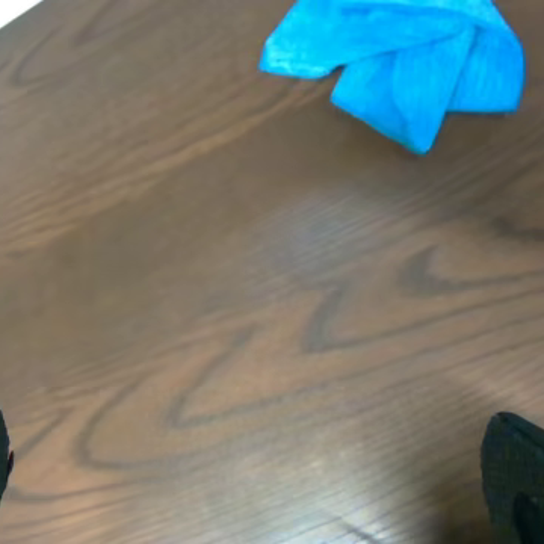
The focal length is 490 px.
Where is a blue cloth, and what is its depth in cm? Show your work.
Pixel: (428, 53)
Edges: (290, 77), (523, 77)
Size in pixels = 523 - 290 = 233 px
True size ≈ 19.8 cm
Distance = focal length · true size / size in pixels = 490 · 19.8 / 233 = 41.6 cm
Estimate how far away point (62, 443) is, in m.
0.449
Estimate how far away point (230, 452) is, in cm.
39.6
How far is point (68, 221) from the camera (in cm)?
51.8
